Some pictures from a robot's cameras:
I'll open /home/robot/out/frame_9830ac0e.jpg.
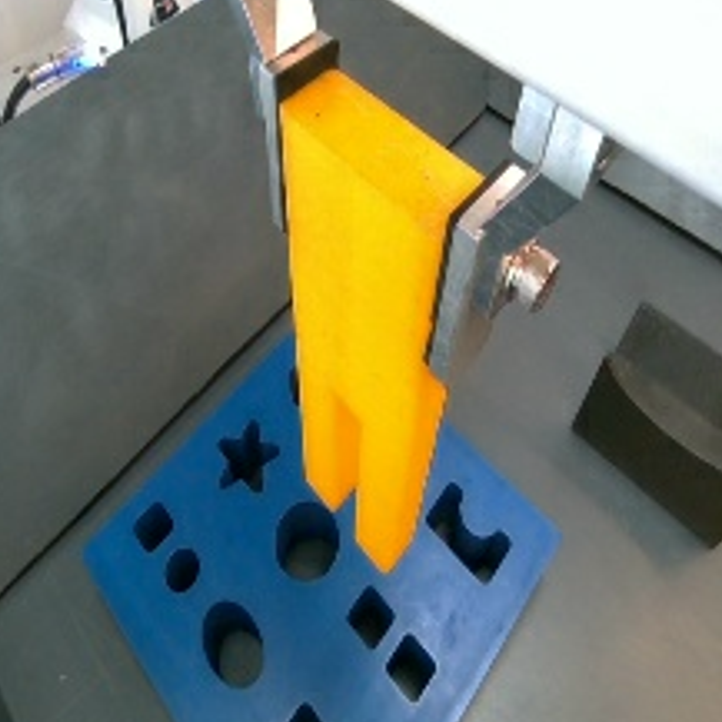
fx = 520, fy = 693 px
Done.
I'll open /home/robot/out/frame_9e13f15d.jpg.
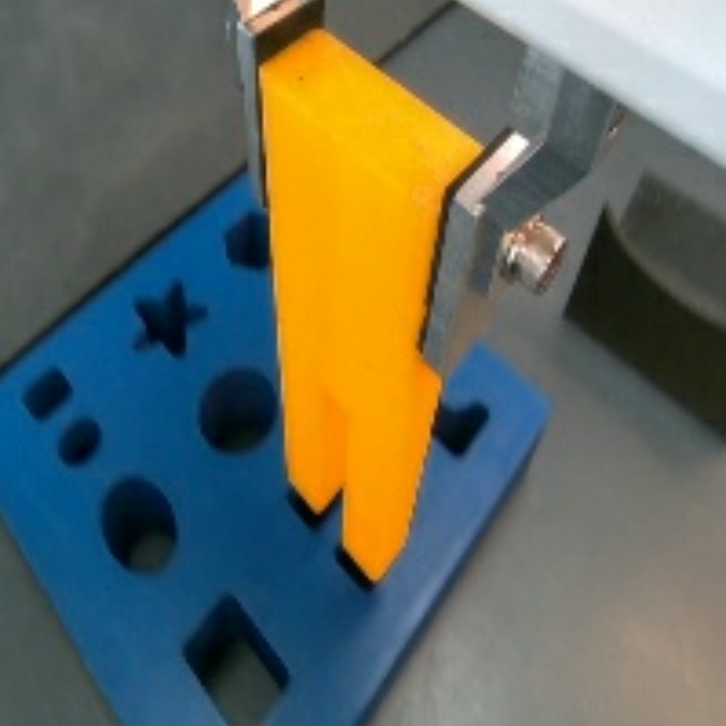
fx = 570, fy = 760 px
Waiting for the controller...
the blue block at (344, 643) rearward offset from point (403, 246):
0.123 metres
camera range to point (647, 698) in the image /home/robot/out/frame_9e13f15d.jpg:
0.293 metres
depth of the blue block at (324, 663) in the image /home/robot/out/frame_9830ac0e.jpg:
0.307 metres
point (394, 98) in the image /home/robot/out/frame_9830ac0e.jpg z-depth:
0.556 metres
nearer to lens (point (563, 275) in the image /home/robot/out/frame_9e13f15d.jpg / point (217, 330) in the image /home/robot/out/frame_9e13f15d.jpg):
point (217, 330) in the image /home/robot/out/frame_9e13f15d.jpg
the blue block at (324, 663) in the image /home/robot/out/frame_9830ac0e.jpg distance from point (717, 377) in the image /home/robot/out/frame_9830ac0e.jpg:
0.363 metres
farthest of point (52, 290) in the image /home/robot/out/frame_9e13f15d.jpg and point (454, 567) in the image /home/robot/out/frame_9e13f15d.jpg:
point (52, 290) in the image /home/robot/out/frame_9e13f15d.jpg
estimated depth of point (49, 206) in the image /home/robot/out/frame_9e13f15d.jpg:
0.376 metres
